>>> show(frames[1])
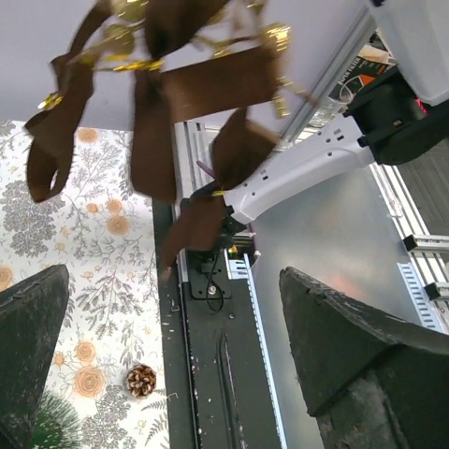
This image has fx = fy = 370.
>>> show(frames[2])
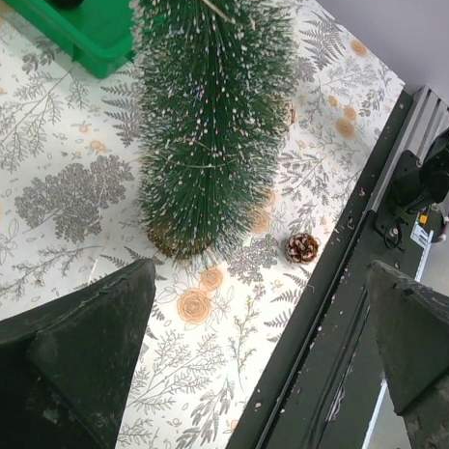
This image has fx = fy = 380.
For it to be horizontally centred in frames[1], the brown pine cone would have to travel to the right.
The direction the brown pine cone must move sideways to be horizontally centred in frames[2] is left.
